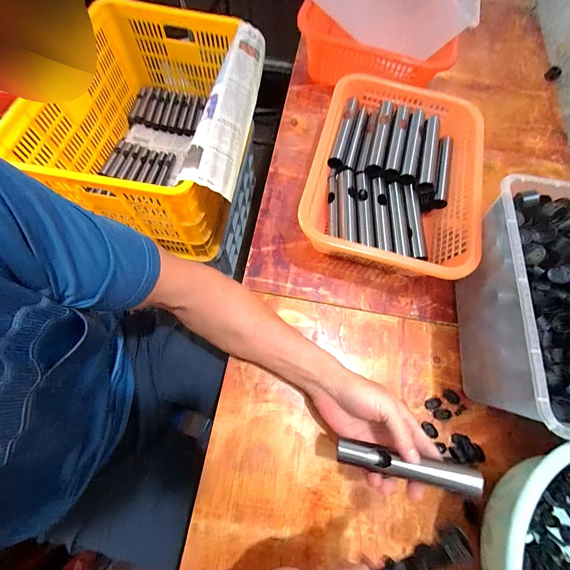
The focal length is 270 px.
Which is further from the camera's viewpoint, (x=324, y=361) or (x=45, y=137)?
(x=45, y=137)

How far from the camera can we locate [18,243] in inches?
7.72

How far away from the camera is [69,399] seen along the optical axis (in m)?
0.287

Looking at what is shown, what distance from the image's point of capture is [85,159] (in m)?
0.747

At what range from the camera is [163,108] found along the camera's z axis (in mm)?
888

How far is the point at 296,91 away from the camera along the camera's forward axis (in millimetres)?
562

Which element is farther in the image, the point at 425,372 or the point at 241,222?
the point at 241,222

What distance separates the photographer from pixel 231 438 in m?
0.347

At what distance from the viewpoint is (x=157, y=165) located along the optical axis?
83.0 centimetres

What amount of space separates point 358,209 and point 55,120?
2.495 ft

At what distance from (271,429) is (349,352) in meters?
0.152

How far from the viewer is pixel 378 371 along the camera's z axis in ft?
1.271

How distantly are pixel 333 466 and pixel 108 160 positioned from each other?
963 millimetres

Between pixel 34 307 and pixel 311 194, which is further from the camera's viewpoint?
pixel 311 194

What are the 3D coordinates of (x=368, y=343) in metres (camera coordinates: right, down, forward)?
(0.127, 0.088, 0.402)

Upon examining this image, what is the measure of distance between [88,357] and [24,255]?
153 mm

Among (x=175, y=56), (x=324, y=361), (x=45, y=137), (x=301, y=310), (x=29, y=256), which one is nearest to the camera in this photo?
(x=29, y=256)

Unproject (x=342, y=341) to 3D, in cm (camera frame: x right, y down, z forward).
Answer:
(8.7, 8.5, 40.1)

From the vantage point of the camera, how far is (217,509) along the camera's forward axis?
1.054 ft

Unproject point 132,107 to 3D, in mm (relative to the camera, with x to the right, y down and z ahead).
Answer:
(-497, -579, 867)

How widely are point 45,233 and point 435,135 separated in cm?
55.2

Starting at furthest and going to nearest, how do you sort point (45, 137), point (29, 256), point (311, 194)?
point (45, 137) > point (311, 194) > point (29, 256)

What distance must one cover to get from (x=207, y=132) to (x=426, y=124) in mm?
433
